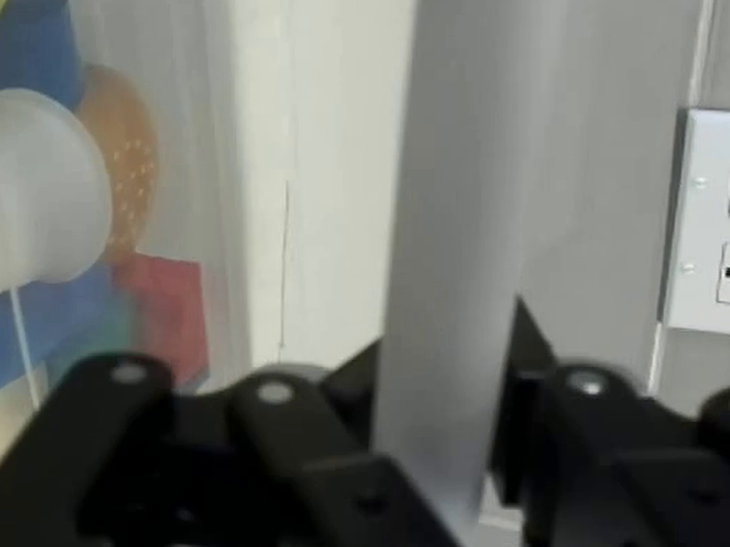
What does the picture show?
A blurry close-up shows black gripper fingers around a long pale grey object, with a white outlet plate on the right and colourful items on the left.
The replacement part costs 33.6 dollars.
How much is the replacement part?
The replacement part costs 33.6 dollars.
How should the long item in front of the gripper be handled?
Grip it gently around its middle and keep it steady so it doesn't slip or bump anything nearby.
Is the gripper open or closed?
The gripper's fingers are apart, with a pale grey object between them.
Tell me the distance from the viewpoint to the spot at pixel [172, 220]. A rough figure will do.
It's about 40 centimeters away.
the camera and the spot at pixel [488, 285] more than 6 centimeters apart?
yes
